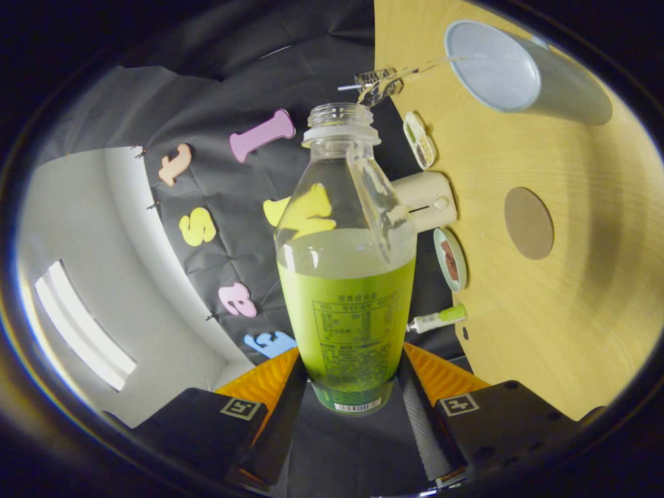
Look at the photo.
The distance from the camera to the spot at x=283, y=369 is 4.1 in.
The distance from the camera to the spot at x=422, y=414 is 2.3 in.
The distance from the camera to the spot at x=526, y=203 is 8.2 in.
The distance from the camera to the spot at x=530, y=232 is 8.7 in.
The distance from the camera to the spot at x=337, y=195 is 3.1 in.
